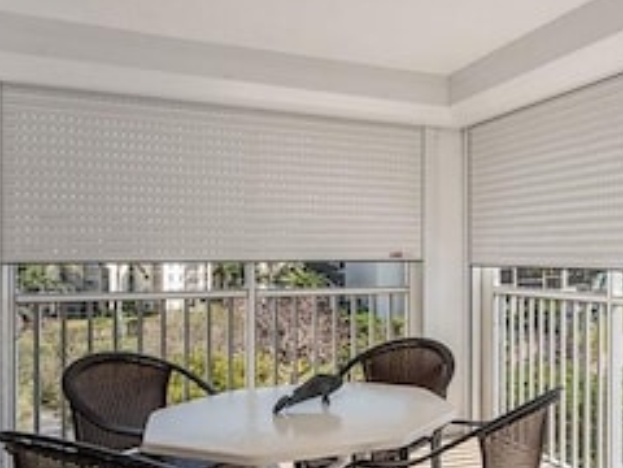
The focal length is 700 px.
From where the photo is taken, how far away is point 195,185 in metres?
4.58

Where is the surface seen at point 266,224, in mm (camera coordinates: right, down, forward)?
(-224, -46, 4672)

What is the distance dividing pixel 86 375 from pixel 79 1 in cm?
172

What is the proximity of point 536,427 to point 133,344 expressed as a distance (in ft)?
9.70

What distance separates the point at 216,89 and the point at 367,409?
219 cm

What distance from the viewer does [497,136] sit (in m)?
4.70

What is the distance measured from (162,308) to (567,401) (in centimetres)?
258

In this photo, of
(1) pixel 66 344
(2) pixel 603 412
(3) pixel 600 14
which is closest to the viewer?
(3) pixel 600 14

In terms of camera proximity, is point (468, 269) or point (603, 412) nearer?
point (603, 412)

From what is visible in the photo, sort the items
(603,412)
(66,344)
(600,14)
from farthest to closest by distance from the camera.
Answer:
(66,344) > (603,412) > (600,14)

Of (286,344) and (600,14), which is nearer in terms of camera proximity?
(600,14)

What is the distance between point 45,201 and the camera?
14.5 feet

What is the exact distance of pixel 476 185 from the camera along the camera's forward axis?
16.2 ft

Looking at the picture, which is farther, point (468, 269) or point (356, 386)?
point (468, 269)

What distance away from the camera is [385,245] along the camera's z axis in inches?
193

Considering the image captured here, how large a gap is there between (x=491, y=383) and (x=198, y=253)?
84.9 inches

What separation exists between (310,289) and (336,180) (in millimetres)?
758

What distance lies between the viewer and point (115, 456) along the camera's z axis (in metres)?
2.06

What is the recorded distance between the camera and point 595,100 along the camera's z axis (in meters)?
3.67

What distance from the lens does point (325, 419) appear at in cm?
279

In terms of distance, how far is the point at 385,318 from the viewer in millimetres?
5078

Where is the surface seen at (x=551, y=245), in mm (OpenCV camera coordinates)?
(1456, 68, 4056)

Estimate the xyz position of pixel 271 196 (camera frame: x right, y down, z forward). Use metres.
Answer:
(-0.19, -0.23, 4.70)
